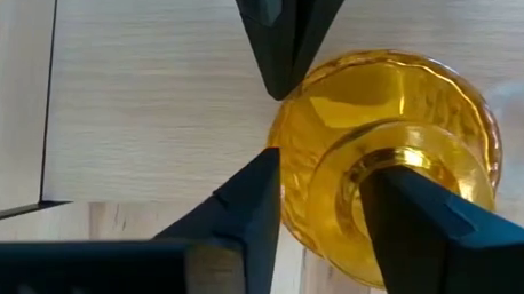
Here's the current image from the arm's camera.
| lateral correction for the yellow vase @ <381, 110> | Right by 1.6 cm |
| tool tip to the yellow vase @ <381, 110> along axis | 0.7 cm |
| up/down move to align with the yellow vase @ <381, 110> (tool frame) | Up by 1.4 cm |
